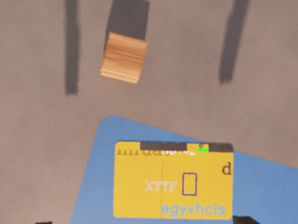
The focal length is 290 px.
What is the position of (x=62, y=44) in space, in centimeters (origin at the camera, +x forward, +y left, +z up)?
(20.6, 6.2, 4.8)

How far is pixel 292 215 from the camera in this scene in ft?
0.747

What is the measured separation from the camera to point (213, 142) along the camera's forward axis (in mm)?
220

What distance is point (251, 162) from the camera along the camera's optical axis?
0.734ft

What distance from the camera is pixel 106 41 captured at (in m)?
0.210

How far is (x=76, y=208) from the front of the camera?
206 millimetres

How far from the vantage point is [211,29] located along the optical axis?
22.1 centimetres

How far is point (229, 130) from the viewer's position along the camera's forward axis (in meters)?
0.222

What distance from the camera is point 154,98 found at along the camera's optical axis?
0.215 m

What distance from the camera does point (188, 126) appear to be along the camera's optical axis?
0.715ft
